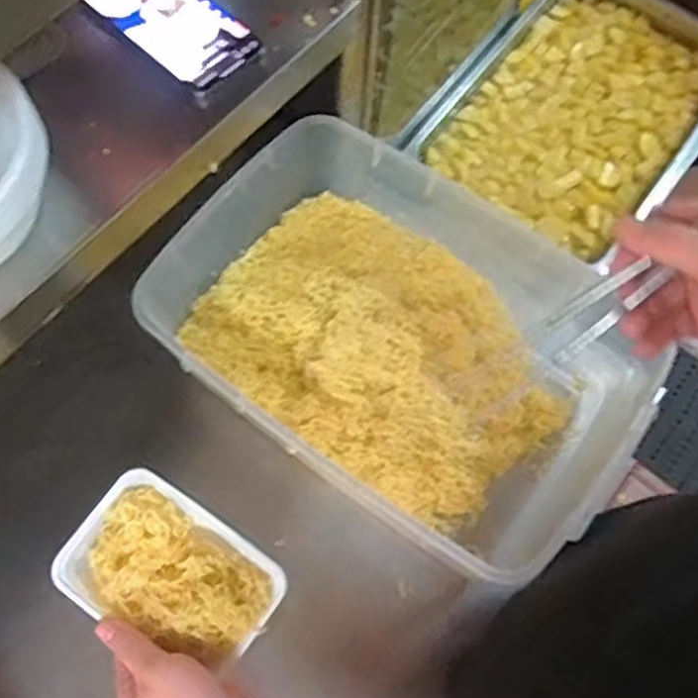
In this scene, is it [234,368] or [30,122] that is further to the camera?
[234,368]

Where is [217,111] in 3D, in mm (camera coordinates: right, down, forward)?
(-104, -188, 573)

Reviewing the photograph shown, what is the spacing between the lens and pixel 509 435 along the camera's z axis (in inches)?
29.43

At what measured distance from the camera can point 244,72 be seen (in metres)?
0.570

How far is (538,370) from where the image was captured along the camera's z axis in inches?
30.66

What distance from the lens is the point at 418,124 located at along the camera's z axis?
1.041m

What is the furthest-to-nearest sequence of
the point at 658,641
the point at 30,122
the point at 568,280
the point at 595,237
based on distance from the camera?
the point at 595,237, the point at 568,280, the point at 30,122, the point at 658,641

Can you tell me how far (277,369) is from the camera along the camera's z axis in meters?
0.731

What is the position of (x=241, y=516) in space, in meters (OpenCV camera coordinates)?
(-0.119, 0.184, 0.803)

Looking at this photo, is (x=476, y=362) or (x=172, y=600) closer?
(x=172, y=600)

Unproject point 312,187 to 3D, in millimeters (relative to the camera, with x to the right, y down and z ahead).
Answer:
(-41, -182, 819)

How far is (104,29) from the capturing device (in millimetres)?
574

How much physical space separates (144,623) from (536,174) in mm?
788

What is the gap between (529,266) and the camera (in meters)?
0.734

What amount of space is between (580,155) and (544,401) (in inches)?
18.90

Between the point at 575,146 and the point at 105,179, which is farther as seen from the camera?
the point at 575,146

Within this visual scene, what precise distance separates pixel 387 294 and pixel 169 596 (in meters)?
0.361

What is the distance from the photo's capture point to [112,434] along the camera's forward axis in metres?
0.784

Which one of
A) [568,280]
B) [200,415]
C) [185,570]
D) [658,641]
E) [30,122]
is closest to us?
[658,641]

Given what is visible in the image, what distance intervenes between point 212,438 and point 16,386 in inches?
8.23

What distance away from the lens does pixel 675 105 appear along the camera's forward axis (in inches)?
44.12

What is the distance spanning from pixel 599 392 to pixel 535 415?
0.259ft

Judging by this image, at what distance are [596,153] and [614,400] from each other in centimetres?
46.6
